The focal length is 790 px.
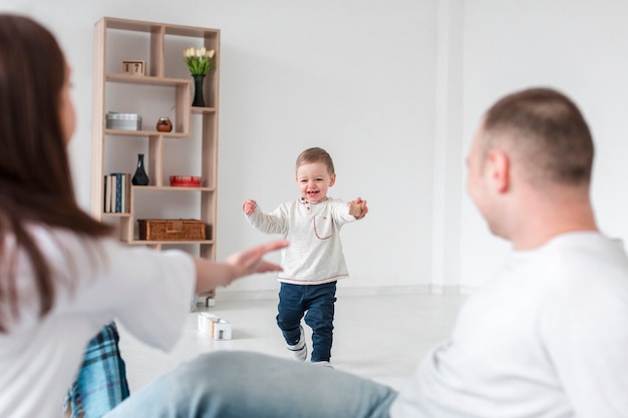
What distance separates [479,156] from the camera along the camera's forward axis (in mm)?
1120

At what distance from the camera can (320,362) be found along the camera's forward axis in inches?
130

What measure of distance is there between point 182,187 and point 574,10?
288 centimetres

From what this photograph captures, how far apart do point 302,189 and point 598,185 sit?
2.47m

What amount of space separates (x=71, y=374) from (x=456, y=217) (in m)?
5.41

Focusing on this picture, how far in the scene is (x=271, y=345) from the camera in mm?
3943

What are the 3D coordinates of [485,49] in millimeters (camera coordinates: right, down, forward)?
(1308, -1219, 6016)

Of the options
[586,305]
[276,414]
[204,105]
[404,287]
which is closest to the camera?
[586,305]

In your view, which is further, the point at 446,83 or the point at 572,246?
the point at 446,83

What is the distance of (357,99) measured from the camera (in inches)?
237

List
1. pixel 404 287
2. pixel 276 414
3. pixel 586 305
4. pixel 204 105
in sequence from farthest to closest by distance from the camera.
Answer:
pixel 404 287 → pixel 204 105 → pixel 276 414 → pixel 586 305

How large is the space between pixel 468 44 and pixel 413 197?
128 centimetres

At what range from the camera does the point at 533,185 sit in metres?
1.06

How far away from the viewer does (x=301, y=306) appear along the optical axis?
3.48m

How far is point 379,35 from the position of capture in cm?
610

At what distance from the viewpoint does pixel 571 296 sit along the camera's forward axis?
965 millimetres

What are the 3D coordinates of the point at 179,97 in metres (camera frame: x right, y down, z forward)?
(-0.92, -0.76, 5.35)

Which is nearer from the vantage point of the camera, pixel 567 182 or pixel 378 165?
pixel 567 182

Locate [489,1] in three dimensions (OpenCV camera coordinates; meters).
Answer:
(1.33, -1.58, 5.98)

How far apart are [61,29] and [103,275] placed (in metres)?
4.59

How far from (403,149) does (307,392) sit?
5.16 metres

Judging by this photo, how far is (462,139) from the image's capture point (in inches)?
245

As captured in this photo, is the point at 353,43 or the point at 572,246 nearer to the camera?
the point at 572,246
